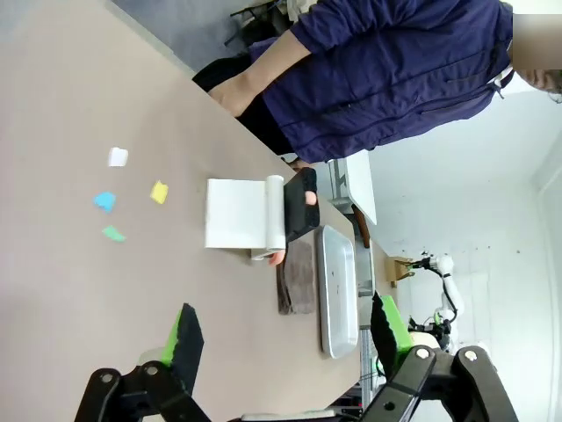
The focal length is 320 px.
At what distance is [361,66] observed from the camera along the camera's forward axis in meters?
0.558

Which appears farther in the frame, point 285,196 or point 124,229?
point 285,196

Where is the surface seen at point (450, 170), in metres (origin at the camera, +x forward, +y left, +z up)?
(3.381, -1.928, 0.668)

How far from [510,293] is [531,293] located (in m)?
0.277

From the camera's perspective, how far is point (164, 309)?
0.337 metres

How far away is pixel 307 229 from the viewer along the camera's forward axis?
423mm

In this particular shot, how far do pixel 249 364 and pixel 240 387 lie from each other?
4.3 cm

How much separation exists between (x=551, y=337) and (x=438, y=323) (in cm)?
316.4

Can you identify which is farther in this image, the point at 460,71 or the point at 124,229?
the point at 460,71

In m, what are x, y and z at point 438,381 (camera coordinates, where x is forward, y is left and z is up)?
(0.089, -0.051, -0.051)

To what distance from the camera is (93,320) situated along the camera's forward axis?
252 millimetres

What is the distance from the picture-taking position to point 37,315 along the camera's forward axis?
0.659 ft

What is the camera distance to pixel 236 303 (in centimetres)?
46.1

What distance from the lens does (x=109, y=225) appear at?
0.939 ft

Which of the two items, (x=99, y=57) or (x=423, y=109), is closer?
(x=99, y=57)

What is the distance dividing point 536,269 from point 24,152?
164.14 inches

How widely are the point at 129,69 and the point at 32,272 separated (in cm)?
26.0

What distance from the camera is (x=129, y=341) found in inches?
11.22

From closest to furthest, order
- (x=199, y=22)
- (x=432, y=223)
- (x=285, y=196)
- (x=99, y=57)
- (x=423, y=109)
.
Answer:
(x=99, y=57)
(x=285, y=196)
(x=423, y=109)
(x=199, y=22)
(x=432, y=223)

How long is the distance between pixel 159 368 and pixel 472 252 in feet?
13.115

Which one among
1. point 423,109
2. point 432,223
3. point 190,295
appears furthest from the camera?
point 432,223

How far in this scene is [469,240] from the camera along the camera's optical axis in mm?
3422

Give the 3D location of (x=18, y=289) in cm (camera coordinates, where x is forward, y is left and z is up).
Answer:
(18.9, 22.0, -5.1)
